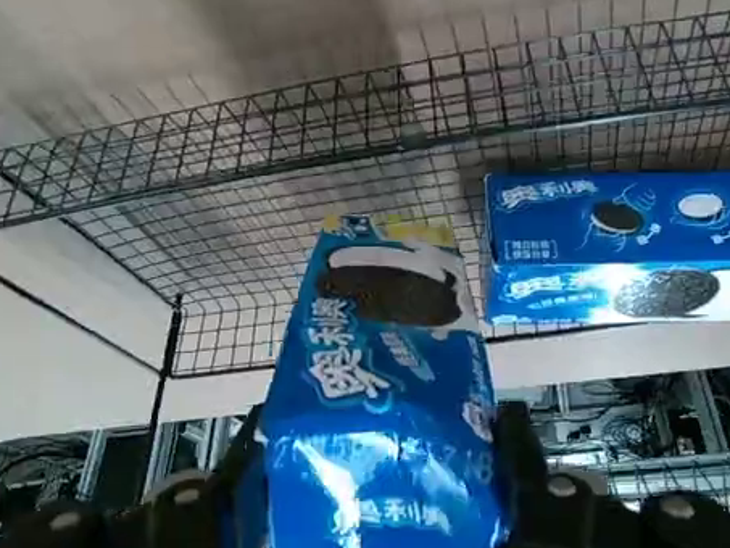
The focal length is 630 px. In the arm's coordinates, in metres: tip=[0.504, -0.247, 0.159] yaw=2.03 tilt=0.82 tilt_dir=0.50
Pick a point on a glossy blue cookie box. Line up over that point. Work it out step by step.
Glossy blue cookie box: at (679, 242)
Going straight down, the gripper lands at: (392, 267)
Offset right in the picture ≈ 0.126 m
Offset up in the picture ≈ -0.083 m (as if seen from straight overhead; perspective puts the point's pixel above the landing spot)
Picture right, in the arm's axes = (cos(yaw), sin(yaw)) = (cos(2.03), sin(2.03)) = (-0.443, 0.896)
Picture up, in the arm's axes = (-sin(yaw), cos(yaw)) = (-0.896, -0.443)
Move = offset right × picture right + offset up × picture up = 0.126 × (-0.443, 0.896) + (-0.083) × (-0.896, -0.443) = (0.019, 0.150) m
Target = tip + move = (0.504, -0.247) + (0.019, 0.150) = (0.523, -0.097) m
Length of the move = √(0.019² + 0.150²) = 0.151 m
Lined up before the move (within 0.02 m)? 0.151 ≥ 0.02, so no
